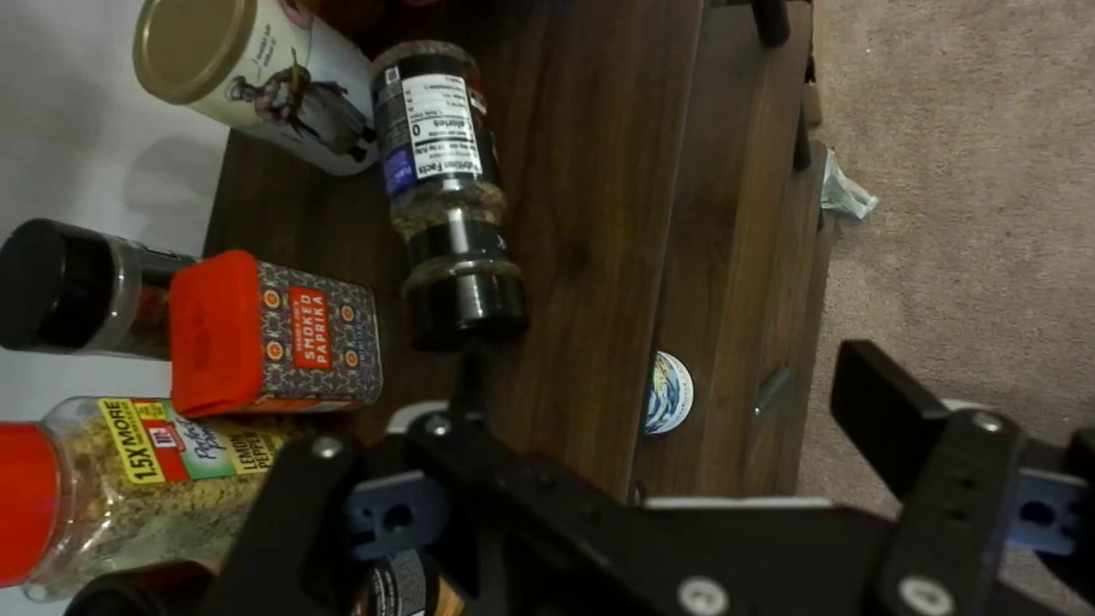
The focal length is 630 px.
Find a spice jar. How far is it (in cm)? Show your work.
Pixel: (85, 281)
Endpoints: (91, 353), (99, 233)
Apparent size = √((99 − 91)² + (353 − 233)²) = 120 px
Physical size ≈ 5.1 cm
Depth = focal length × physical size ÷ apparent size = 630 × 5.1 ÷ 120 = 26.8 cm
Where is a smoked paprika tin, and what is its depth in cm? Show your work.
Pixel: (275, 345)
Endpoints: (271, 263), (278, 411)
Apparent size = √((278 − 271)² + (411 − 263)²) = 148 px
Physical size ≈ 6.3 cm
Depth = focal length × physical size ÷ apparent size = 630 × 6.3 ÷ 148 = 26.8 cm
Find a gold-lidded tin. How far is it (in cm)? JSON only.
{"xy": [237, 58], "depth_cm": 25.3}
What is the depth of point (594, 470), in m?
0.263
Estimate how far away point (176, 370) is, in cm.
26.3
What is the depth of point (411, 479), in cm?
11.0
